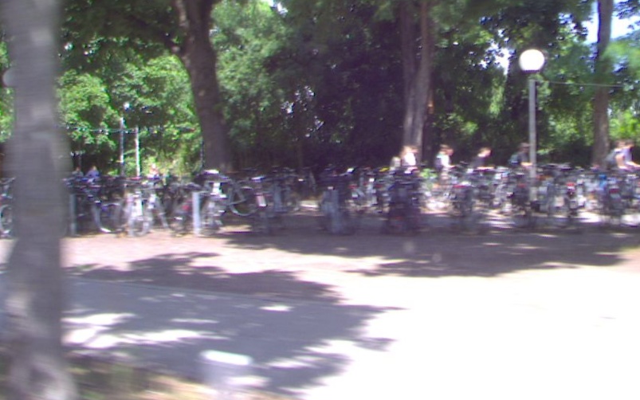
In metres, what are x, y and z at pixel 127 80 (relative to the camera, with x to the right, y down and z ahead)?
(-8.42, -5.08, 35.09)

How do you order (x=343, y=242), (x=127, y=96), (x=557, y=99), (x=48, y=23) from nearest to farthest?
(x=48, y=23), (x=343, y=242), (x=127, y=96), (x=557, y=99)

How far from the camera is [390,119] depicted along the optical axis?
32.2m

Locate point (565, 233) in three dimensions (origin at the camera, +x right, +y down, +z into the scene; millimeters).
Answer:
(4340, 563, 13536)

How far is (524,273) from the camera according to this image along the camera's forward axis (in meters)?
8.87

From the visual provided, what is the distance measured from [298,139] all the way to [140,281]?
21.5 metres

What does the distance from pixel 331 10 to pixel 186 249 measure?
16097 mm

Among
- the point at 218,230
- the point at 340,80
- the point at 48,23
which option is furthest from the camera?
the point at 340,80

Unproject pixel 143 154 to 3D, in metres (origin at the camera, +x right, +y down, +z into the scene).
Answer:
(-8.44, -2.12, 38.51)

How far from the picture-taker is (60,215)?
4.38 meters

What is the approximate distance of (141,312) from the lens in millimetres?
7567

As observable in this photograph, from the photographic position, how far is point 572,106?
120 feet

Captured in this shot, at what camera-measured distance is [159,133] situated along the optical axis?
122ft

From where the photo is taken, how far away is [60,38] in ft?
14.7

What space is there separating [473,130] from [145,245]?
89.5 feet

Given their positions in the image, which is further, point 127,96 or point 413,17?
point 127,96

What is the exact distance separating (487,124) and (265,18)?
12.3 meters

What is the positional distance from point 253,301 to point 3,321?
2270 mm

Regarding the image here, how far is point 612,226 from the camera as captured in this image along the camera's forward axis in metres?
14.4

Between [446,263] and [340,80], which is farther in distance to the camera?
[340,80]

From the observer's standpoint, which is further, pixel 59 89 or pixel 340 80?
pixel 340 80

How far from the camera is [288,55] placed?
28.0 meters

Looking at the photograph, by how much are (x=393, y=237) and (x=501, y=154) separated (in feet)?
70.4
